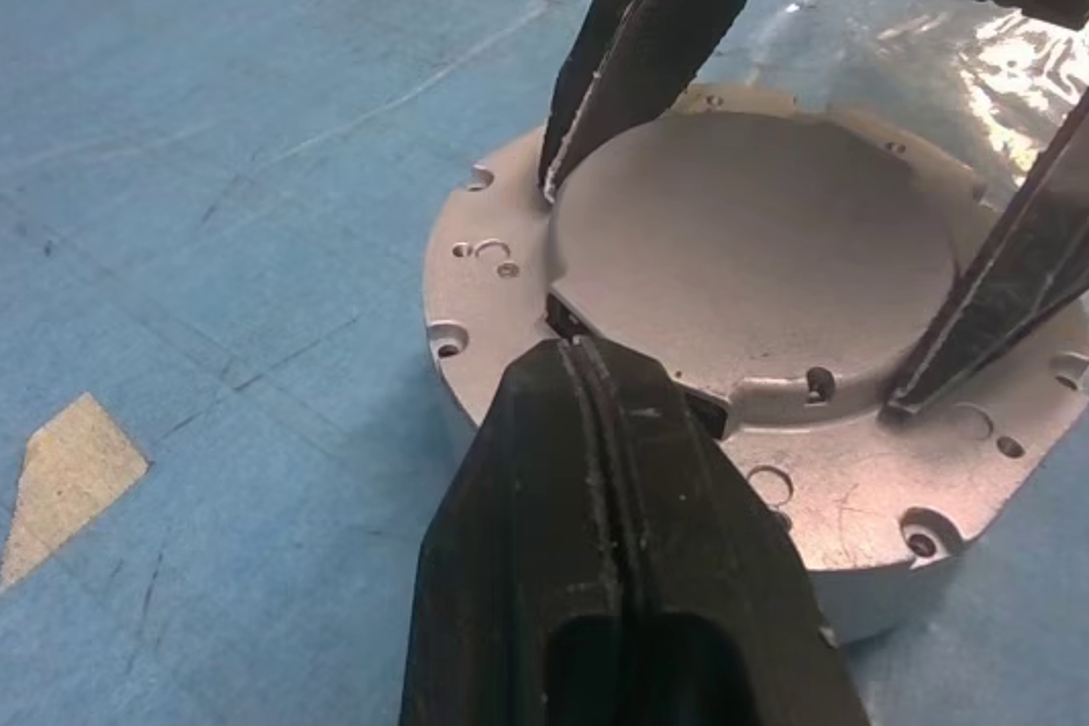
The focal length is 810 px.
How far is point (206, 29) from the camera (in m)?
0.251
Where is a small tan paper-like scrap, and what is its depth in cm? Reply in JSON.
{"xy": [82, 461], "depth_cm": 14.5}
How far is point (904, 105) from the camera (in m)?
0.210
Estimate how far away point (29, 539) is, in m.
0.135
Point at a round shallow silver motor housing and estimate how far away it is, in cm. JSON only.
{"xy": [771, 247], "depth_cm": 11.3}
